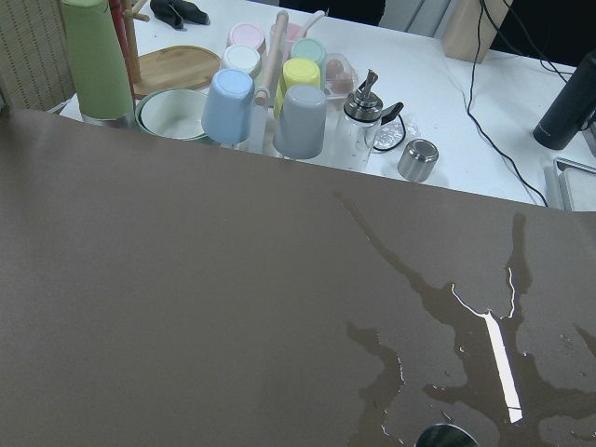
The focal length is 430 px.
- camera depth of the spot at (x=240, y=260): 46.2 centimeters
- depth order the spot at (x=177, y=400) vs the spot at (x=113, y=81) - farther: the spot at (x=113, y=81)
- distance camera to the spot at (x=365, y=417): 37.7 centimeters
- farther from viewpoint the spot at (x=285, y=218) vs the spot at (x=84, y=382): the spot at (x=285, y=218)
- the spot at (x=172, y=234) camera range: 47.0 centimeters
